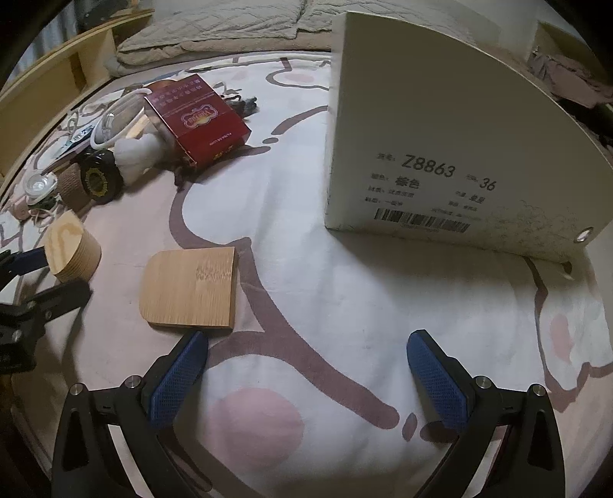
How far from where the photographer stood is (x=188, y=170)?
15.7 cm

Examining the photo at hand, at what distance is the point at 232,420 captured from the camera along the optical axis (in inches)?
3.16

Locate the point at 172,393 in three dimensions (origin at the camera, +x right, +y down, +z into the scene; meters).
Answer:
(-0.050, 0.047, 0.066)

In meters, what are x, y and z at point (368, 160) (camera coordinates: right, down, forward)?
(0.026, -0.045, 0.094)

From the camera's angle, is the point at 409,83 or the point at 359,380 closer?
the point at 409,83

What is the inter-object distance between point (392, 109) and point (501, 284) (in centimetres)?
13.2

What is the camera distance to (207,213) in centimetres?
13.9

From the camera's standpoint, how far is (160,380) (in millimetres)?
63

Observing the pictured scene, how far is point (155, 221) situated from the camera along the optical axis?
137mm

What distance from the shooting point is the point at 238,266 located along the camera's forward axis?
0.118 metres

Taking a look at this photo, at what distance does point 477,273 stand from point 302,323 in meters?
0.114

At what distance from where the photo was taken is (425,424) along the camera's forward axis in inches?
3.18

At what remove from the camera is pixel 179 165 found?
163 millimetres

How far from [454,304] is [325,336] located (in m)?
0.076

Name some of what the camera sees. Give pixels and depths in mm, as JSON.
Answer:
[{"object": "white shoebox", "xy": [440, 134], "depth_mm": 74}]

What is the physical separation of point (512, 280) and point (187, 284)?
20.7 centimetres

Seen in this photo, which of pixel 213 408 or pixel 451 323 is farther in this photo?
pixel 451 323

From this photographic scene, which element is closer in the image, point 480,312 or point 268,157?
point 480,312
